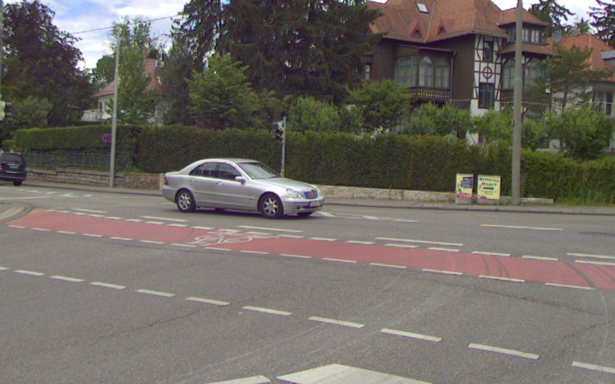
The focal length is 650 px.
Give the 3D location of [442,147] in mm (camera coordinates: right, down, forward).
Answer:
(5406, -1782, 27494)

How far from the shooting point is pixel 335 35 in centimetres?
4376

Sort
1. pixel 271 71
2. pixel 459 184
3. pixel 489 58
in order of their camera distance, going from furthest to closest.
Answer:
pixel 489 58, pixel 271 71, pixel 459 184

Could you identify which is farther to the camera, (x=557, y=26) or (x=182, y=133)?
(x=557, y=26)

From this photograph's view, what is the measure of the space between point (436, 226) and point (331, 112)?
23.5 m

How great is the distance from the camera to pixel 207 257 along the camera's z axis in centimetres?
883

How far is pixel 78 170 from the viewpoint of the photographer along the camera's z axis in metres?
35.7

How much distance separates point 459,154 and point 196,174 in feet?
45.7

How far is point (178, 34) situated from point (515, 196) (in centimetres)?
4036

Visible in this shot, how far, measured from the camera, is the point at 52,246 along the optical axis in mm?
9537

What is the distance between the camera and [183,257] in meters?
8.84

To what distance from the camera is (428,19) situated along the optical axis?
5818 cm

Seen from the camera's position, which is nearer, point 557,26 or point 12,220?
point 12,220

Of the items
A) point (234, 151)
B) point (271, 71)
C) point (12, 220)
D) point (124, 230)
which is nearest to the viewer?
point (124, 230)

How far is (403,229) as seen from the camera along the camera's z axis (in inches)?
496

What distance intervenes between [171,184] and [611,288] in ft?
38.5

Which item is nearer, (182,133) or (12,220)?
(12,220)

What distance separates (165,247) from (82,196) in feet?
38.9

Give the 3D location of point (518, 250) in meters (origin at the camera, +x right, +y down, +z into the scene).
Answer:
(3.10, 0.82, 10.34)

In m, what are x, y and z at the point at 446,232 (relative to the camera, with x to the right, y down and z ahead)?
(2.47, 0.68, 12.33)

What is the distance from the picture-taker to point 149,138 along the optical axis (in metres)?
33.3

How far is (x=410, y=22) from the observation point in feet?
185

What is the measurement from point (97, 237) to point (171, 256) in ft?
8.26
